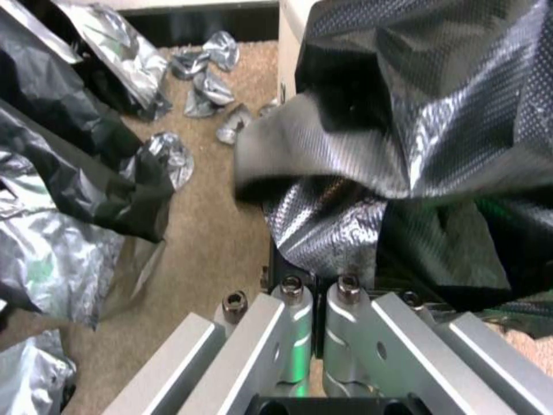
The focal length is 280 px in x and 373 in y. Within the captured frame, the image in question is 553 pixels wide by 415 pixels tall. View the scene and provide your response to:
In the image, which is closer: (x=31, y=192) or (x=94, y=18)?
(x=31, y=192)

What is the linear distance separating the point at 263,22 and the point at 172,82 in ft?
0.537

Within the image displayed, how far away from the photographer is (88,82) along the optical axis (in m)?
0.329

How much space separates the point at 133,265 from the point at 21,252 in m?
0.087

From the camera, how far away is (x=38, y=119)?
27.7cm

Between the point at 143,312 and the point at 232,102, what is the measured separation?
0.251m

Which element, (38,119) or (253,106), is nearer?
(38,119)

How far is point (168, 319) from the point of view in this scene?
315mm

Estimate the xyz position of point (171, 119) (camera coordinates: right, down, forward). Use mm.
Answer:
(-152, -97, 408)

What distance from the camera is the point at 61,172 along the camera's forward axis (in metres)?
0.229

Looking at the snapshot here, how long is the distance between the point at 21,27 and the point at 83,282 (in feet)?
0.645

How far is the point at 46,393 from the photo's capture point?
0.263m

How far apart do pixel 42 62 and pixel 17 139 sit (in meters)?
0.098

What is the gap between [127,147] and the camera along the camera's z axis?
327 millimetres

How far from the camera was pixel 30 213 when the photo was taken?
0.221 m

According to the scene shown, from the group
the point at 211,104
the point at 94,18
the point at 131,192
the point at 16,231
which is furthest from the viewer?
the point at 211,104

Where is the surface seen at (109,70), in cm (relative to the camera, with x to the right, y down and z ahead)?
(-20.1, -12.5, 33.7)

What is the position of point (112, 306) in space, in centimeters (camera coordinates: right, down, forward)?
(-15.9, 7.1, 27.2)

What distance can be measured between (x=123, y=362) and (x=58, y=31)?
27.9 centimetres

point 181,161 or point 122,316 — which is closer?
point 122,316

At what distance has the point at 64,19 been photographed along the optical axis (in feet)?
0.994

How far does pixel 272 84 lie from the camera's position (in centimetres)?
44.9

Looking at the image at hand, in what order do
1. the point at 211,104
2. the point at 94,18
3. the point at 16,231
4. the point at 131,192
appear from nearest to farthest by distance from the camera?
the point at 16,231, the point at 131,192, the point at 94,18, the point at 211,104
